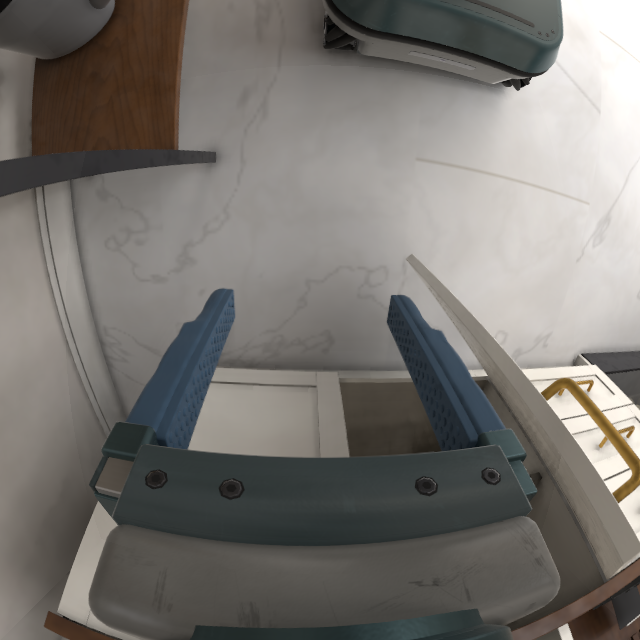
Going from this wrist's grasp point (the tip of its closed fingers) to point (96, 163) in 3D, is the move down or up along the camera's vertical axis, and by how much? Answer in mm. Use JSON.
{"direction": "up", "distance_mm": 145}

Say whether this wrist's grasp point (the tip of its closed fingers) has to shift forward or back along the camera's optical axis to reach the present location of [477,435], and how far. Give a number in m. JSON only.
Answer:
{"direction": "back", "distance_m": 0.088}

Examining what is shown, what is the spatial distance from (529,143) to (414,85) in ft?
1.124

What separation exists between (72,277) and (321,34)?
2.859 feet

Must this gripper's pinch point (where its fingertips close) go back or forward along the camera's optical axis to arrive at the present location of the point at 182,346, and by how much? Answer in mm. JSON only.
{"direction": "back", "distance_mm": 58}

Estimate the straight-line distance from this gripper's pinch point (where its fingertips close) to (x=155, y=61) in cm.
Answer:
53.4

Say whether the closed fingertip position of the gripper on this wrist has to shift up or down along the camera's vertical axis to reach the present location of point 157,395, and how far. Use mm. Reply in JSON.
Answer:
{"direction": "down", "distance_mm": 30}

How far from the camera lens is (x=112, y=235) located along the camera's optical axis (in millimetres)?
709

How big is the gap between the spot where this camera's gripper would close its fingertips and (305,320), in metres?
0.682

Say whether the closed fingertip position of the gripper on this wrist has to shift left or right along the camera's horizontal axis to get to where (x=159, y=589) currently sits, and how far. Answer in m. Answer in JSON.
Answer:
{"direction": "left", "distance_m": 0.020}

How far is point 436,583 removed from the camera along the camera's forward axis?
3.6 cm

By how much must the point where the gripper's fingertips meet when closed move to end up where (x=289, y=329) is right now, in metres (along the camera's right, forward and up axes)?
(-0.077, 0.692, -0.033)

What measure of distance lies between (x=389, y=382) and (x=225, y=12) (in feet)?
3.277

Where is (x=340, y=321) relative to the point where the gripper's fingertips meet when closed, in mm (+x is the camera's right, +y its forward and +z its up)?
(58, 687, -11)

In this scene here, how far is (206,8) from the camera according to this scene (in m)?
0.463

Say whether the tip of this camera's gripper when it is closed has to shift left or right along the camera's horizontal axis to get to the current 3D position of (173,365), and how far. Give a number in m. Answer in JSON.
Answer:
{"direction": "left", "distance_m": 0.045}

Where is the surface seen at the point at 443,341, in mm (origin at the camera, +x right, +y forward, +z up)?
(50, 125, -9)

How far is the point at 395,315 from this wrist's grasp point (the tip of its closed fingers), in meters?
0.043

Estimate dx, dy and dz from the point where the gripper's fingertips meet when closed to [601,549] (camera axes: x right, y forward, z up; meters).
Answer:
(0.322, 0.031, -0.267)

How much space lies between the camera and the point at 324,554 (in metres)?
0.042
